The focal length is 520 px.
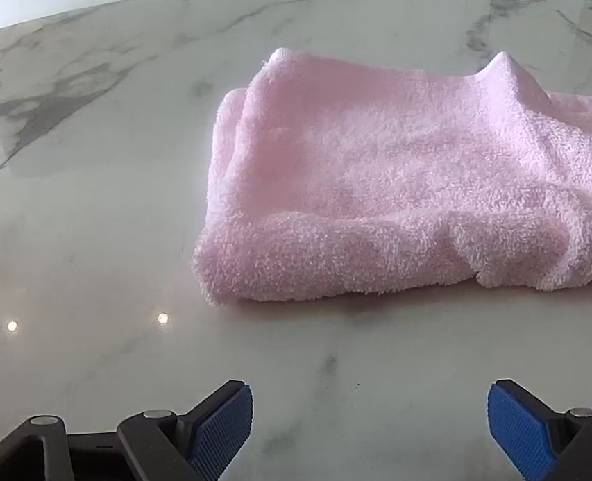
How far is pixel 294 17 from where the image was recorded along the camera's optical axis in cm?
44.2

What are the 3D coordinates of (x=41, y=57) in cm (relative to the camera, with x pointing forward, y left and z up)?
(42.9, 24.7, 17.3)

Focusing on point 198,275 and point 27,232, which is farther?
point 27,232

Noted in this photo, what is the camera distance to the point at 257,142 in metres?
0.248

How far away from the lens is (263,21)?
0.439m

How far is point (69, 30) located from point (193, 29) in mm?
156

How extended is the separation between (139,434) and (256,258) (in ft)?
0.345

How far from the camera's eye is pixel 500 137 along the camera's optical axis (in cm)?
24.4

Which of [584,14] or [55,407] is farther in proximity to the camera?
[584,14]

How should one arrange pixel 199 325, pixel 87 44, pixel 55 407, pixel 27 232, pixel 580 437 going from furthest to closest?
pixel 87 44, pixel 27 232, pixel 199 325, pixel 55 407, pixel 580 437

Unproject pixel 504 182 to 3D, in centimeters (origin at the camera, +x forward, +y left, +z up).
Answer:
(20.3, -8.6, 2.5)

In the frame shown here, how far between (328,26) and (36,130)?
253 mm

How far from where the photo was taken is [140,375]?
0.180 metres

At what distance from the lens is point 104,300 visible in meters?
0.207

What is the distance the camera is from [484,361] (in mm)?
176

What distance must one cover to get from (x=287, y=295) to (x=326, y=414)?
4.8cm

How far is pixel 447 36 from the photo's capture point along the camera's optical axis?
402mm

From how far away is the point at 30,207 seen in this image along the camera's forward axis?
0.257m

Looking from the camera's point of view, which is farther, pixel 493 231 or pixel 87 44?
pixel 87 44

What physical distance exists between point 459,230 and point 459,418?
0.069m

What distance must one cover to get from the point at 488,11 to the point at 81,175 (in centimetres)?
40.5

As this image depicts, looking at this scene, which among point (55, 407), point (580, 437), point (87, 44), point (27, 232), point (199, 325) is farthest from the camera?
point (87, 44)

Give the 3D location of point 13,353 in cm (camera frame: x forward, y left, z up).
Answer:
(18.7, 11.8, -4.4)
